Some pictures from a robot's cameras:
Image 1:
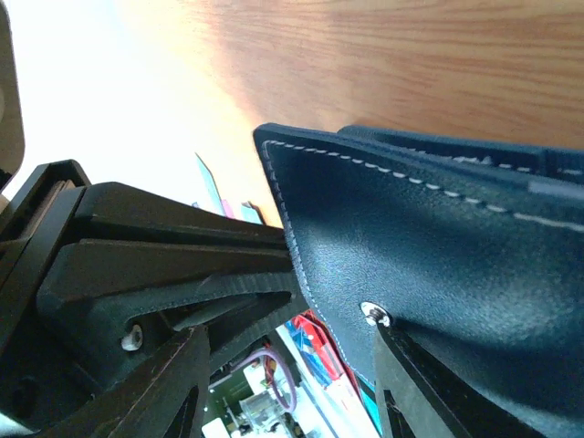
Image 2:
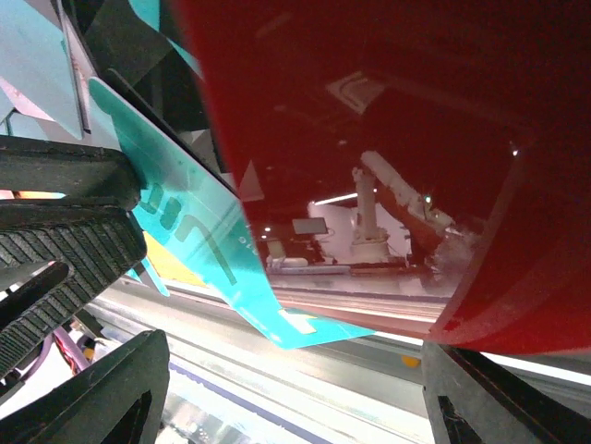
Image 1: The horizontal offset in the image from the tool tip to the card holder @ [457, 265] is 0.030 meters to the right.
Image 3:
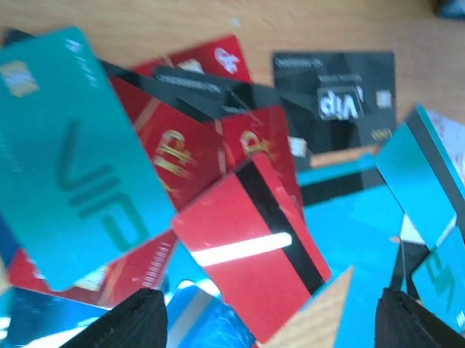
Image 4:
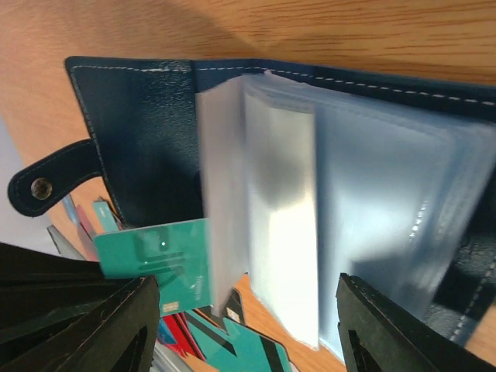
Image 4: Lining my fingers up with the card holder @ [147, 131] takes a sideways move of 0.038 meters to the left.
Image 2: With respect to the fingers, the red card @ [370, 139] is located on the right.
